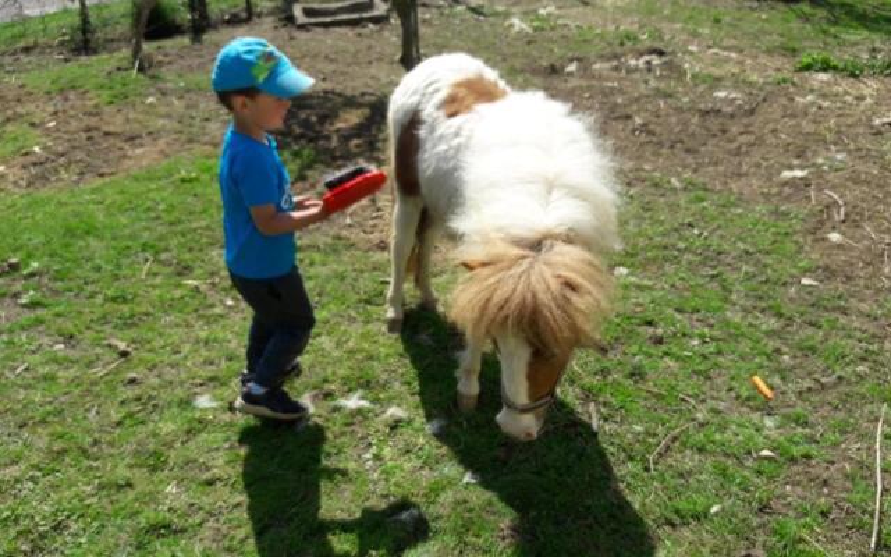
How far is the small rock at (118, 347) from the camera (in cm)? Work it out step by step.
Endpoints: (110, 338), (129, 356)
Physical size ≈ 17.2 cm
Size in pixels = √((129 - 110)² + (356 - 338)²) = 26 px
Focal length ≈ 690 px
Depth = focal length × physical size / size in pixels = 690 × 17.2 / 26 = 456.5 cm
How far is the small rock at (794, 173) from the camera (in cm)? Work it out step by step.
Endpoints: (779, 175), (809, 172)
Physical size ≈ 28.8 cm
Size in pixels = √((809 - 779)² + (175 - 172)²) = 30 px
Depth = focal length × physical size / size in pixels = 690 × 28.8 / 30 = 662.4 cm
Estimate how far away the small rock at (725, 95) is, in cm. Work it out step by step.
Endpoints: (712, 94), (742, 95)
Physical size ≈ 36.4 cm
Size in pixels = √((742 - 712)² + (95 - 94)²) = 30 px
Depth = focal length × physical size / size in pixels = 690 × 36.4 / 30 = 837.2 cm
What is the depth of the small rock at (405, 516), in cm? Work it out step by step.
Endpoints: (392, 521), (419, 510)
Physical size ≈ 14.8 cm
Size in pixels = √((419 - 392)² + (521 - 510)²) = 29 px
Depth = focal length × physical size / size in pixels = 690 × 14.8 / 29 = 352.1 cm
